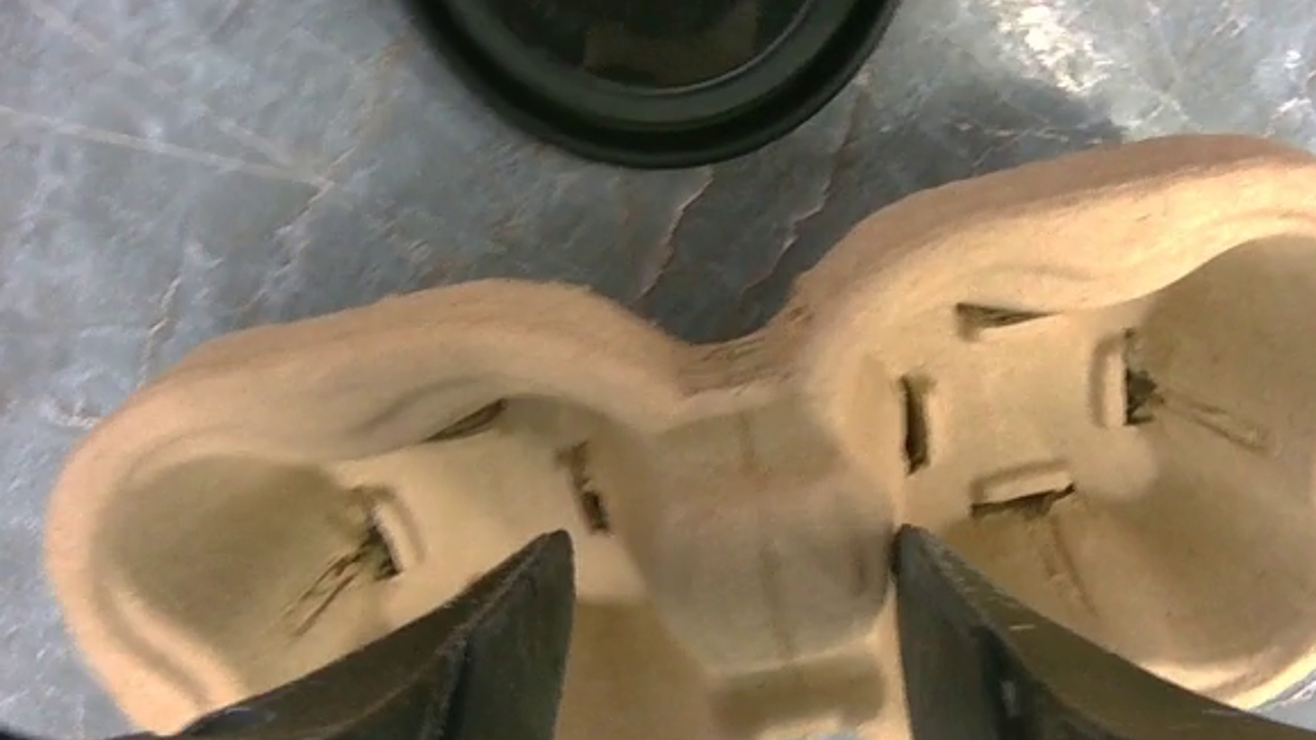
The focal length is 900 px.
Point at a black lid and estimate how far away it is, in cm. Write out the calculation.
Position in the image: (650, 26)
Edge pixels: (426, 28), (882, 28)
Apparent size = 882 - 426 = 456 px
True size ~ 7.4 cm
Distance from the camera = focal length * true size / apparent size = 900 * 7.4 / 456 = 14.6 cm
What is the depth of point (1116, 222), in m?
0.116
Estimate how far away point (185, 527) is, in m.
0.134
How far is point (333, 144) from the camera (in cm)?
16.0
